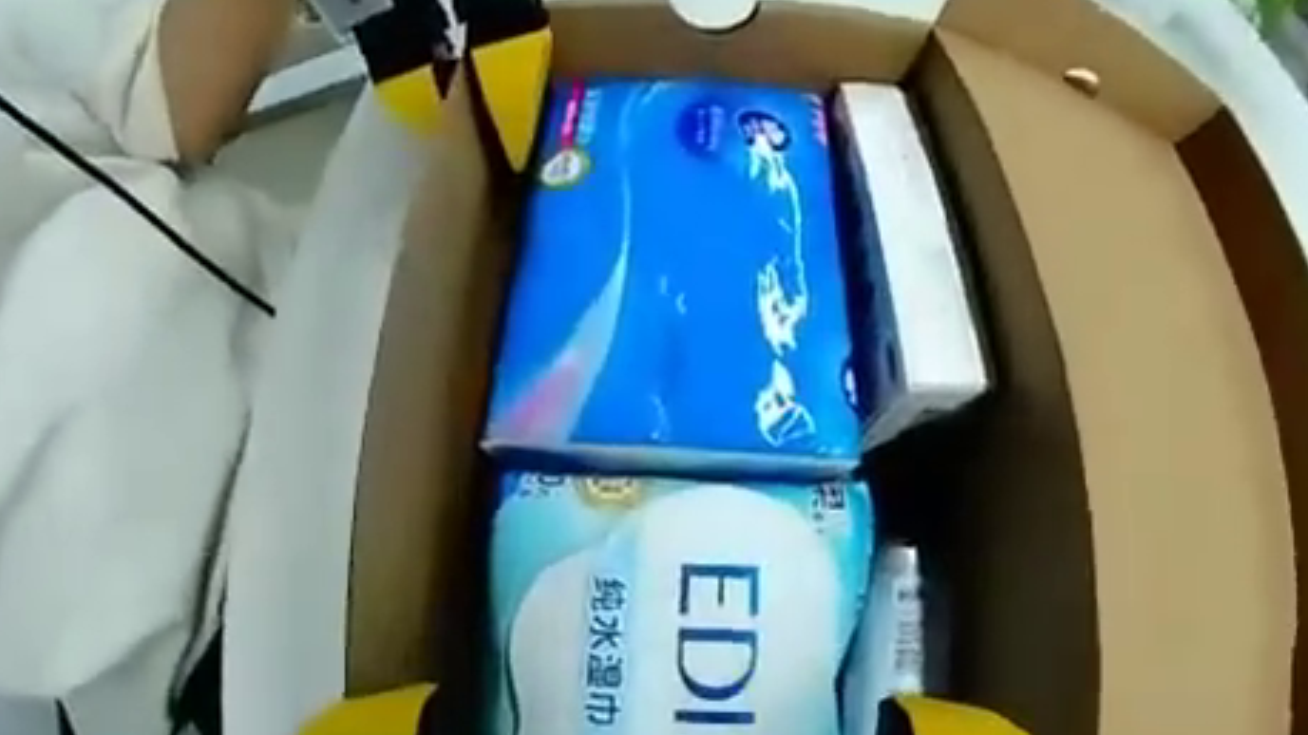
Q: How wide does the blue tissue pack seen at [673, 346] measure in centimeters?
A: about 9.2 cm
